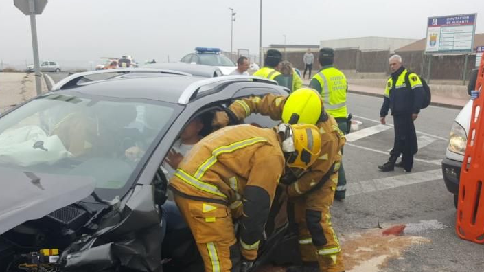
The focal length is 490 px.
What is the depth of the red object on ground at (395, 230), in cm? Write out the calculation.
Endpoints: (381, 232), (405, 228)
True size: about 26.0 cm
Size in pixels = sqrt((405 - 381)^2 + (232 - 228)^2) = 24 px
Depth = focal length * true size / size in pixels = 490 * 26.0 / 24 = 530.8 cm
